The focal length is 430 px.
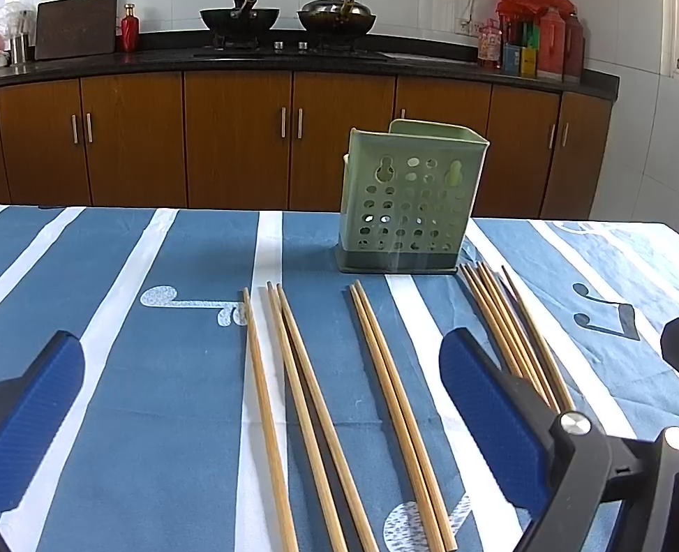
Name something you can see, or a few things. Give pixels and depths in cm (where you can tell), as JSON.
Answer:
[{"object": "green perforated utensil holder", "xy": [409, 205], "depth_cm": 40.5}, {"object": "blue striped tablecloth", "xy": [56, 320]}]

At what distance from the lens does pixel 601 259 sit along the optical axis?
20.41 inches

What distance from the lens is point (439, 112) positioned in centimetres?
152.9

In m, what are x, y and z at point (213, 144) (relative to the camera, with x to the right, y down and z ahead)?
(-0.439, -0.462, 1.418)

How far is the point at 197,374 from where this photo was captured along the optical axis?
0.290 meters

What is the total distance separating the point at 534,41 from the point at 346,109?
116.8 centimetres

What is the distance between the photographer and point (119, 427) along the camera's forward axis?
0.776ft

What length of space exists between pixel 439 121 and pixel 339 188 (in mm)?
472

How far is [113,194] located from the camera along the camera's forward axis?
4.684 feet

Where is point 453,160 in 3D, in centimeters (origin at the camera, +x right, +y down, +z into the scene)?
(10.9, -10.4, 38.2)

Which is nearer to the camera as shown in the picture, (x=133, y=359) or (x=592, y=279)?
(x=133, y=359)

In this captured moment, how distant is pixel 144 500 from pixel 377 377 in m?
0.181

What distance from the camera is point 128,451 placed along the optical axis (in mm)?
222

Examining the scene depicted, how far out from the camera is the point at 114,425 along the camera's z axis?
23.7 centimetres

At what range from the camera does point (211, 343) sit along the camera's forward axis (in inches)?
12.67

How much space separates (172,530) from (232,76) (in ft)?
4.622

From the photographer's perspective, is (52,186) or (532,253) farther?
(52,186)

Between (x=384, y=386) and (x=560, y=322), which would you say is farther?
(x=560, y=322)
